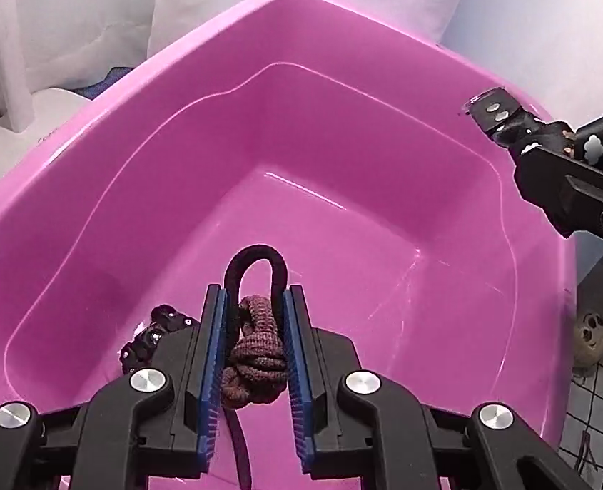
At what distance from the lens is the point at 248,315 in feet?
0.408

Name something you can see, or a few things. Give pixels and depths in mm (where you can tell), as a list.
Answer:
- pink tub (83, 167): 185 mm
- knotted cord (255, 353)

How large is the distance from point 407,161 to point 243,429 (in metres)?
0.251

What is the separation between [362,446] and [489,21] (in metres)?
0.344

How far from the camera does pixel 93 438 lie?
0.209 feet

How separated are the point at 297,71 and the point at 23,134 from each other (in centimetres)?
27.4

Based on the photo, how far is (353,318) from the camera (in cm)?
36.2

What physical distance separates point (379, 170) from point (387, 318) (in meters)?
0.129

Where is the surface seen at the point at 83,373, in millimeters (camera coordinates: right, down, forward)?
(-146, 93, 266)

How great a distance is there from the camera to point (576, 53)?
0.261m

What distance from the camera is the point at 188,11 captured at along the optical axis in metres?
0.345

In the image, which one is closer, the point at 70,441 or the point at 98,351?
the point at 70,441

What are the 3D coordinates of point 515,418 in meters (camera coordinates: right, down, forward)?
(0.042, 0.034, 0.073)

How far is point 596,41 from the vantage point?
24.0 centimetres

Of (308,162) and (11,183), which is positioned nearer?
(11,183)

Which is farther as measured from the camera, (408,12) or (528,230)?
(408,12)

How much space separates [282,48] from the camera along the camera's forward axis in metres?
0.325

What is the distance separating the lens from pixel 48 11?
30.3 centimetres
